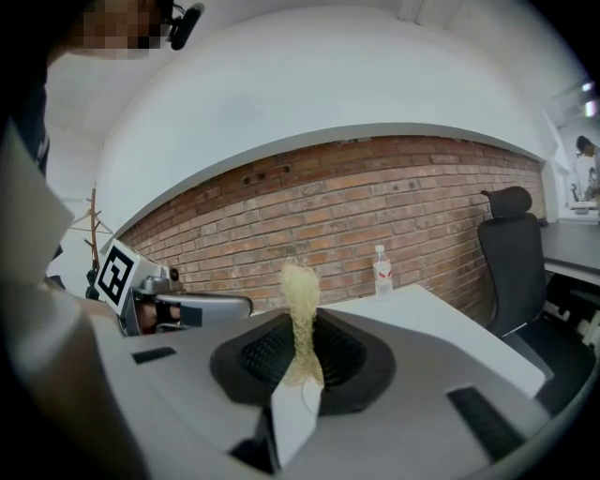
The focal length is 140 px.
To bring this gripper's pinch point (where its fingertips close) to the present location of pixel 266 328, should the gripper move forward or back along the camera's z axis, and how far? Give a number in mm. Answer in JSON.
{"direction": "back", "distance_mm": 33}

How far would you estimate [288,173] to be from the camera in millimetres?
579

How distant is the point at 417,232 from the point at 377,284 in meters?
0.304

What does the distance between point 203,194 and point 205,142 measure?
26.9 cm

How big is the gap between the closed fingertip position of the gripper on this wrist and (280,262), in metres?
0.517

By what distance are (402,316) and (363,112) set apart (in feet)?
2.395

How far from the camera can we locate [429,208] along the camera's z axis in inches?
20.51

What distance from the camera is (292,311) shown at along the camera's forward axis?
0.095m

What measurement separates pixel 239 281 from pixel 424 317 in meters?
0.768

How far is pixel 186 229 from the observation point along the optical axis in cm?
66.2

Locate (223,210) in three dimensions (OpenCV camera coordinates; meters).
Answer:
(-0.396, -0.137, 0.626)

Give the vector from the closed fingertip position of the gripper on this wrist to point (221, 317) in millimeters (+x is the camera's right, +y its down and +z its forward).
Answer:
(-66, 16, -3)

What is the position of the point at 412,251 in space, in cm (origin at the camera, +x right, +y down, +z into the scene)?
(48.1, 5.9, 54.6)

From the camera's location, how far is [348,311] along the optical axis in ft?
1.669

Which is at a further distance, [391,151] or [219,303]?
[391,151]

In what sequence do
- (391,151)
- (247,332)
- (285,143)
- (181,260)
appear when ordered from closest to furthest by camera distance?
(247,332)
(285,143)
(391,151)
(181,260)

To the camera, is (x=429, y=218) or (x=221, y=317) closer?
(x=221, y=317)

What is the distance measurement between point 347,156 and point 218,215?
2.160 feet

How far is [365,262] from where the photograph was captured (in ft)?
1.876

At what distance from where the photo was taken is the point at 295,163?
0.572 m

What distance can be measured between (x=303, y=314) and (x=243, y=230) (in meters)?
0.606

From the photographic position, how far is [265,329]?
7.2 centimetres

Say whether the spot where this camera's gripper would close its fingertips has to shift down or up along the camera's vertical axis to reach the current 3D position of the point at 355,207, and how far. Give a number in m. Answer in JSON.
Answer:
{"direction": "up", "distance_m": 0.182}

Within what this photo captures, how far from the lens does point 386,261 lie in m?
0.492

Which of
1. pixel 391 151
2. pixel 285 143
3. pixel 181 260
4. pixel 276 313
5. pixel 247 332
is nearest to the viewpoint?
pixel 247 332

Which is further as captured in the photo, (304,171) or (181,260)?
(181,260)

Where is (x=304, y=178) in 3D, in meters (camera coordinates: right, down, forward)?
(-0.003, -0.256, 0.574)
